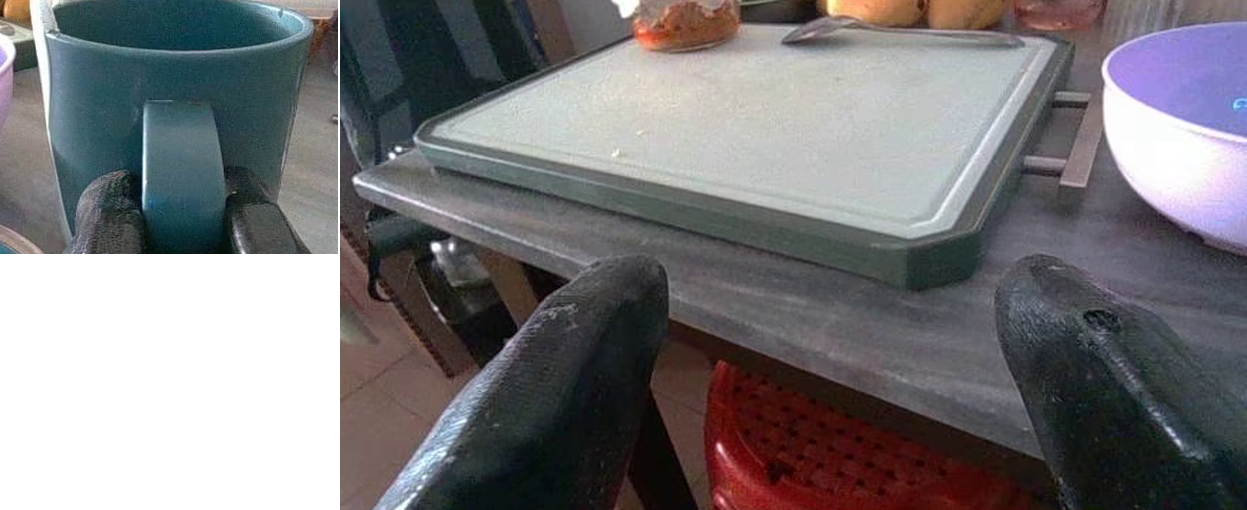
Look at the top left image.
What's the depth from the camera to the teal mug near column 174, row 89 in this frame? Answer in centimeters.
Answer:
From the lens, the teal mug near column 174, row 89 is about 9.2 cm away.
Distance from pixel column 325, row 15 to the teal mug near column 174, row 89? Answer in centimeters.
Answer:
Measured in 3D, the distance from the teal mug near column 174, row 89 to pixel column 325, row 15 is 29.3 cm.
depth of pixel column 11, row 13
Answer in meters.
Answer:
From the viewpoint of this photo, pixel column 11, row 13 is 0.451 m away.
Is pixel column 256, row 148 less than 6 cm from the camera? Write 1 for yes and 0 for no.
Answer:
0
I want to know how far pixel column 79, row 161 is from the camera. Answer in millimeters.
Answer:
The distance from the camera to pixel column 79, row 161 is 109 mm.
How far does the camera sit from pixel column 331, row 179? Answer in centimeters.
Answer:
The camera sees pixel column 331, row 179 at a depth of 23.7 cm.
